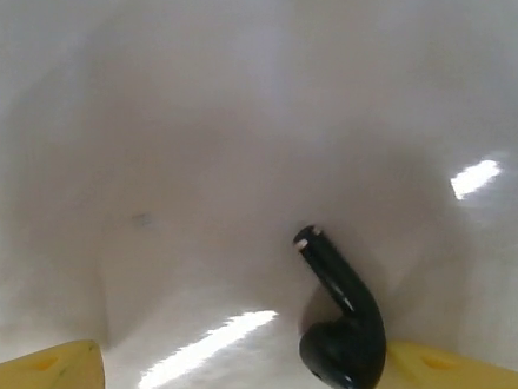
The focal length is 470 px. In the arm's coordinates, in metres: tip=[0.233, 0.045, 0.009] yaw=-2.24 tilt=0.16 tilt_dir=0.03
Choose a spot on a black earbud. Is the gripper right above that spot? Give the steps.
Black earbud: at (343, 322)
Spot straight below the gripper: (241, 351)
Gap right in the picture: about 0.021 m
Gap up in the picture: about 0.011 m
Picture right, in the arm's axes = (cos(yaw), sin(yaw)) = (cos(-2.24), sin(-2.24)) = (-0.620, -0.784)
Picture up, in the arm's axes = (-sin(yaw), cos(yaw)) = (0.784, -0.620)
Move = gap right * picture right + gap up * picture up = 0.021 * (-0.620, -0.784) + 0.011 * (0.784, -0.620) = (-0.004, -0.023) m
Goal = tip + move = (0.233, 0.045) + (-0.004, -0.023) = (0.229, 0.022) m
Length of the move = sqrt((-0.004)^2 + (-0.023)^2) = 0.023 m
Lined up (within 0.02 m)? 0.023 >= 0.02, so no
